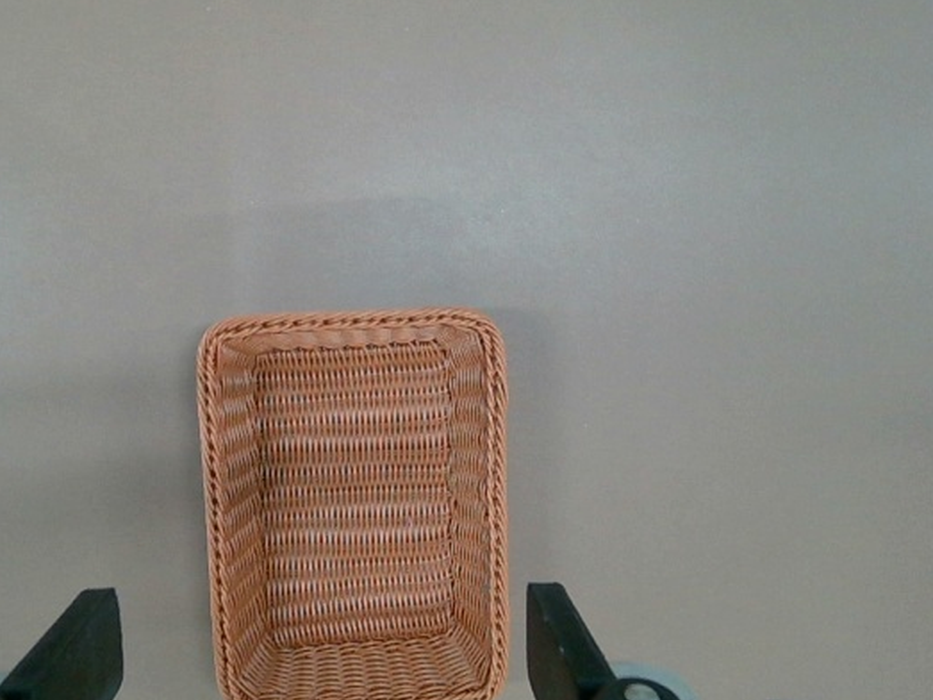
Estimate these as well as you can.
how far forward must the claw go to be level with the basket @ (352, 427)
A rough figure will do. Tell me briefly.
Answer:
Close to 43 cm.
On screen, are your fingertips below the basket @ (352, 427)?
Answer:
Yes.
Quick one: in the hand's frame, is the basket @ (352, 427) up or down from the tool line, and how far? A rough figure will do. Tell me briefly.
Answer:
You'd move 6 cm down.
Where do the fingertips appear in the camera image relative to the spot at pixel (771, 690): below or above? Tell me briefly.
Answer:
In the camera image, the fingertips are above the spot at pixel (771, 690).
